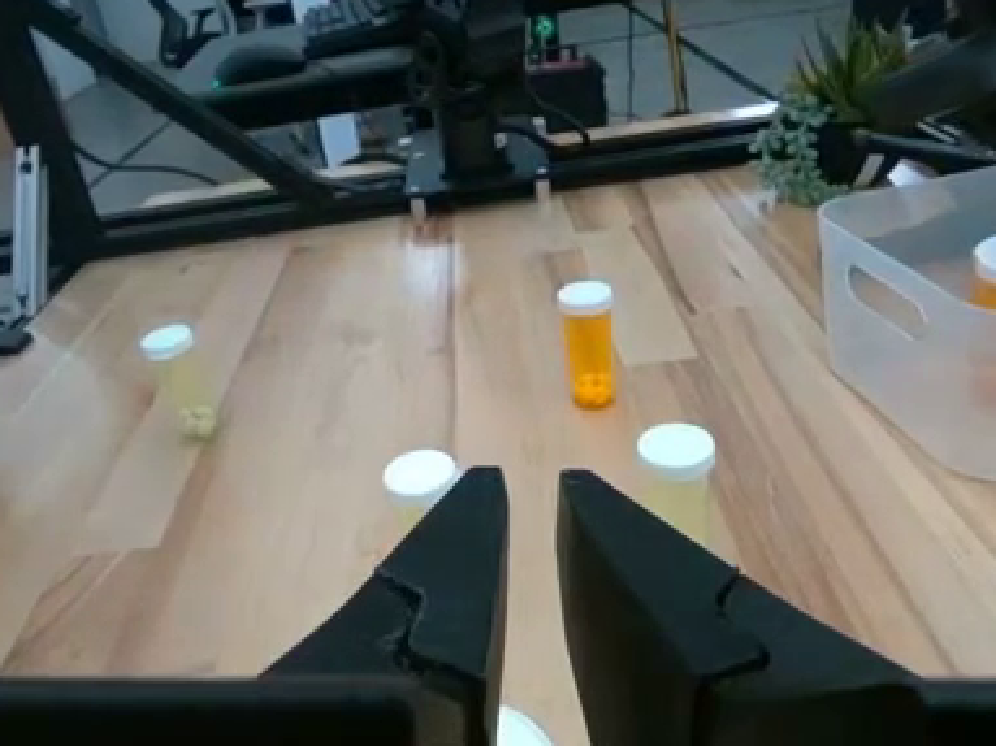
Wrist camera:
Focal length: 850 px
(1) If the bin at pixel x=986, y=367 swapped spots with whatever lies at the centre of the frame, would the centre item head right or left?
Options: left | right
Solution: right
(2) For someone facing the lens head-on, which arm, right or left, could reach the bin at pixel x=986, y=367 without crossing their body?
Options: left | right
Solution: left
